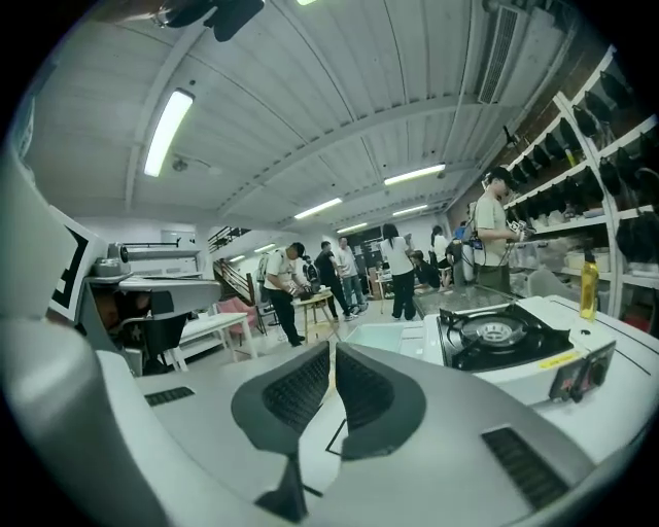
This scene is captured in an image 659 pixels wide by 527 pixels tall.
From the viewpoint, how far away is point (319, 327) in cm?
235.8

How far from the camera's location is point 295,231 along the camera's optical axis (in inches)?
208.82

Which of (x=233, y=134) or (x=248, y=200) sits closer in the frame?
(x=233, y=134)

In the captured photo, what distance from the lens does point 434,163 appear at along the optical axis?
2808 millimetres

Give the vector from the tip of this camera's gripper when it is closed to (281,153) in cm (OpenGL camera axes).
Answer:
(-79.3, 182.9, -199.0)

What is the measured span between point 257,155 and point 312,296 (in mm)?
2324

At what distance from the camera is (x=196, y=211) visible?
107.82 inches

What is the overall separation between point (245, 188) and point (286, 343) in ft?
9.93

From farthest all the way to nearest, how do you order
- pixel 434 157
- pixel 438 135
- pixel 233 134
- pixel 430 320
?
pixel 434 157, pixel 438 135, pixel 233 134, pixel 430 320

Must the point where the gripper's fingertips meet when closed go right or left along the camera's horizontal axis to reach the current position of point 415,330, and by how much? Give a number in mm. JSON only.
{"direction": "right", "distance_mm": 297}

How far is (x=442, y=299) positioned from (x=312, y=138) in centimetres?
259.6

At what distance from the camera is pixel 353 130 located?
5.596 ft

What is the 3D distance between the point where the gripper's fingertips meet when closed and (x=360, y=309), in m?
3.52

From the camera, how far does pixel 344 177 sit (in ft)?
10.36

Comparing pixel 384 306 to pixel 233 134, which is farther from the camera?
pixel 384 306

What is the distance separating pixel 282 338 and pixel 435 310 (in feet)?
8.98

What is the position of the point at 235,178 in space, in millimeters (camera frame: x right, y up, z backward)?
(-1746, 1575, -2331)

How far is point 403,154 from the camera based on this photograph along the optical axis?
253.1 centimetres

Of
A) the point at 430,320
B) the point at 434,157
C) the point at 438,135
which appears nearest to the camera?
the point at 430,320

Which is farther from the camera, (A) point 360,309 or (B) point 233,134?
(A) point 360,309

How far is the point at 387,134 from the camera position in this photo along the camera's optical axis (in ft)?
6.48

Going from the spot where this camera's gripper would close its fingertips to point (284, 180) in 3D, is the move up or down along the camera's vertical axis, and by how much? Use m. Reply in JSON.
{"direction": "up", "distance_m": 1.772}

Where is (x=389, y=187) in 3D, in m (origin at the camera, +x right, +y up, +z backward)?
(1.511, 2.048, -3.708)

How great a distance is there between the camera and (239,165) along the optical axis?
204.5cm

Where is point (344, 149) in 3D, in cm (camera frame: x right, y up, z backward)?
(20.8, 196.7, -228.0)

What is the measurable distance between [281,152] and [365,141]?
4.454 ft

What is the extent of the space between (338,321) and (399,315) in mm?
1256
